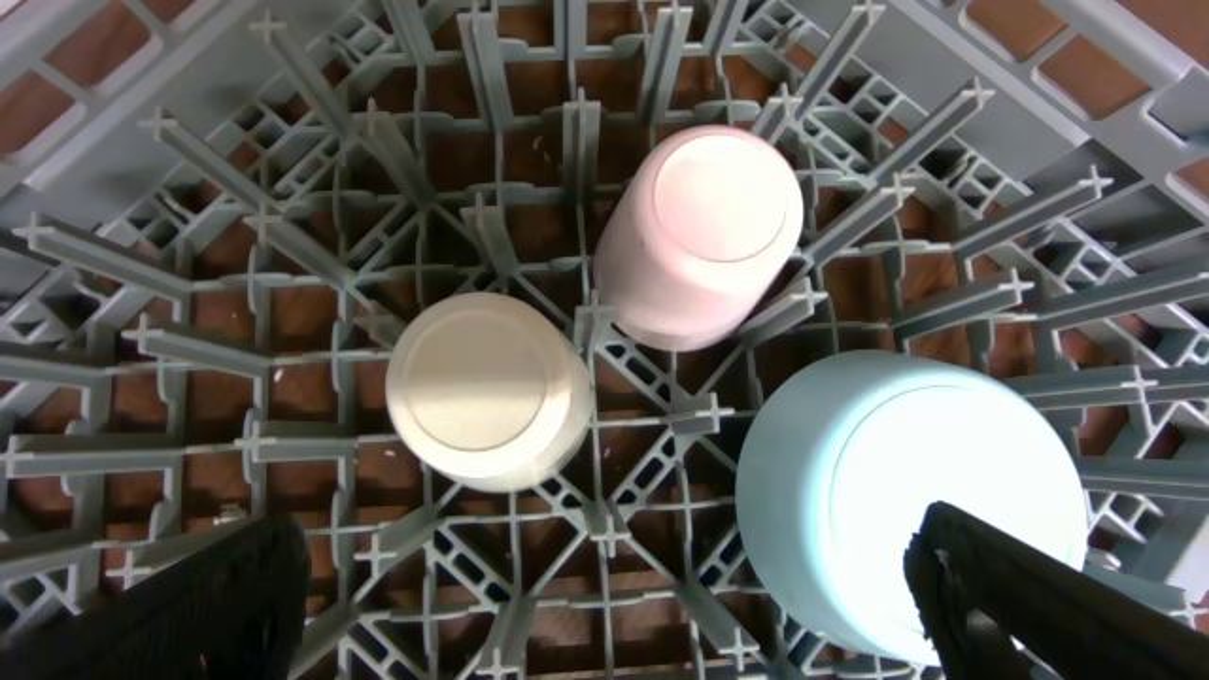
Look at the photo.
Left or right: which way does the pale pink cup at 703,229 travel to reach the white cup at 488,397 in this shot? left
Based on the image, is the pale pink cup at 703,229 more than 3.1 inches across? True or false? False.
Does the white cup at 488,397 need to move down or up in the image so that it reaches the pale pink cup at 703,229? up
